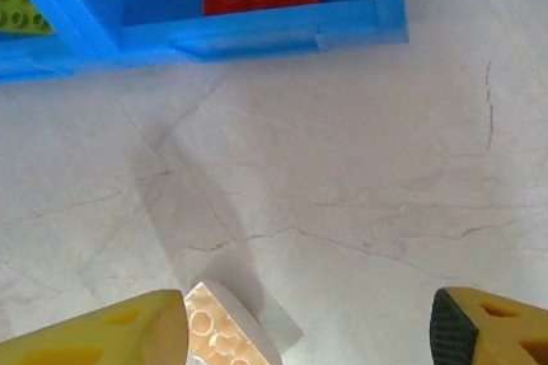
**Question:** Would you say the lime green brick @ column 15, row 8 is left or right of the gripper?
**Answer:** left

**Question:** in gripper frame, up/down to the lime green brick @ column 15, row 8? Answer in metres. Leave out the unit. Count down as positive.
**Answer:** -0.003

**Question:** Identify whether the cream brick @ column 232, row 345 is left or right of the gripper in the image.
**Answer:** left

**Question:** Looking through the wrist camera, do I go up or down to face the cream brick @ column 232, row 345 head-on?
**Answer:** down

